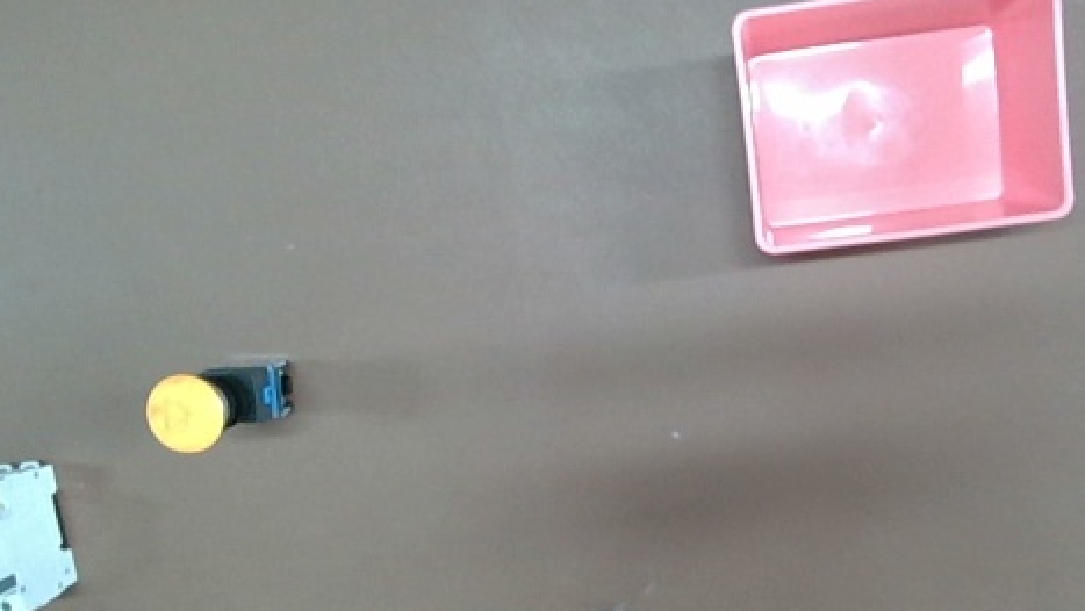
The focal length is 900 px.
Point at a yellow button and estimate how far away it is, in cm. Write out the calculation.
Position in the image: (182, 410)
Edge pixels: (147, 413), (226, 413)
Apparent size = 226 - 147 = 79 px
Actual size ~ 3.7 cm
Distance from the camera = focal length * actual size / apparent size = 900 * 3.7 / 79 = 42.2 cm
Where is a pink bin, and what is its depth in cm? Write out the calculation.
Position in the image: (907, 110)
Edge pixels: (747, 132), (1063, 92)
Apparent size = sqrt((1063 - 747)**2 + (132 - 92)**2) = 319 px
Actual size ~ 15.3 cm
Distance from the camera = focal length * actual size / apparent size = 900 * 15.3 / 319 = 43.2 cm
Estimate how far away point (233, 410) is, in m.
0.454
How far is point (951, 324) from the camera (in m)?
0.488
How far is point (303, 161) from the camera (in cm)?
49.1
